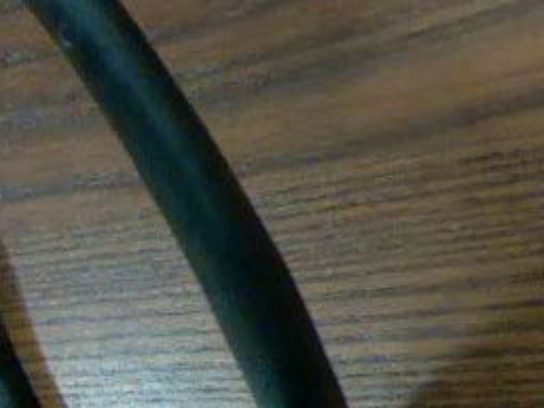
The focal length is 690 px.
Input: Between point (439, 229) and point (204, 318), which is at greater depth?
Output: point (204, 318)
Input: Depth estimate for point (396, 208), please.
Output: 0.088 m
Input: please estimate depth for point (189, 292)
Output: 0.107 m
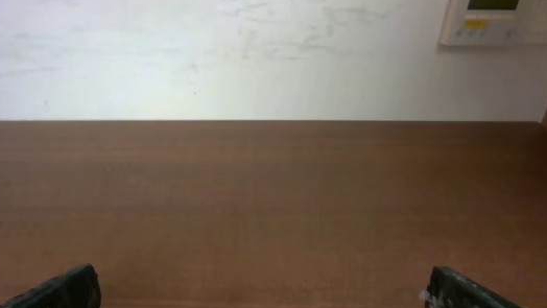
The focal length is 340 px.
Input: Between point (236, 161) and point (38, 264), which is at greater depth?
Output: point (236, 161)
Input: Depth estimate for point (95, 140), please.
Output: 0.538 m
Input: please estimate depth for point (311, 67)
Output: 0.586 m
